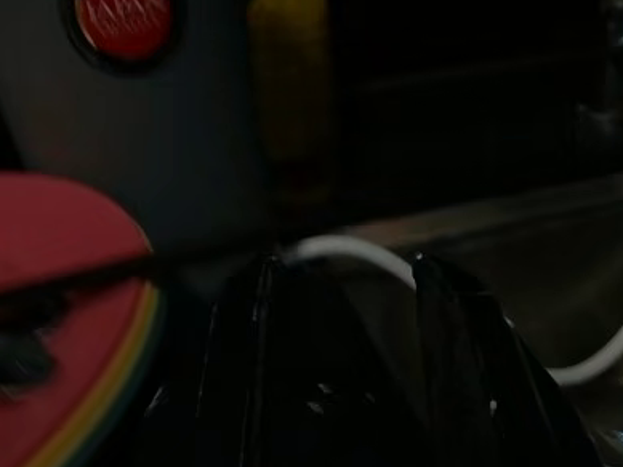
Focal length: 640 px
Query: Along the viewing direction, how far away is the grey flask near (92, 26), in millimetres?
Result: 239
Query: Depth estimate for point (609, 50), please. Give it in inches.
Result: 19.2
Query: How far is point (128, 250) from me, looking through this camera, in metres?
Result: 0.221
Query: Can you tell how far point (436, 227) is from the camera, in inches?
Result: 17.7
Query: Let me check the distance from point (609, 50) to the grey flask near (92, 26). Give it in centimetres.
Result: 40.4
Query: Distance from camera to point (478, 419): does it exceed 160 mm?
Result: Nope.
